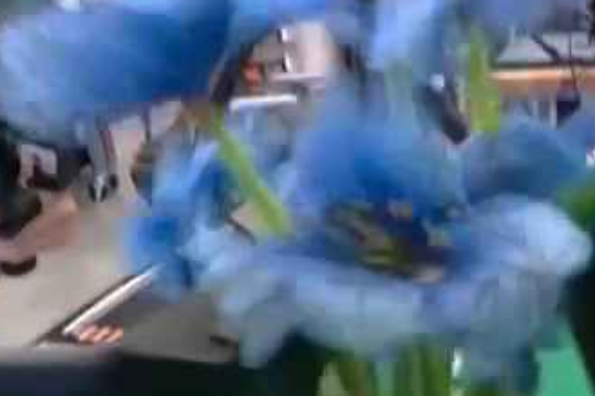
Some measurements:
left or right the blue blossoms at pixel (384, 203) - left
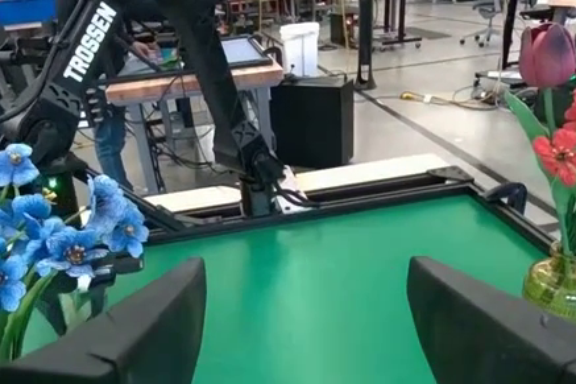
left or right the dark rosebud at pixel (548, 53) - right
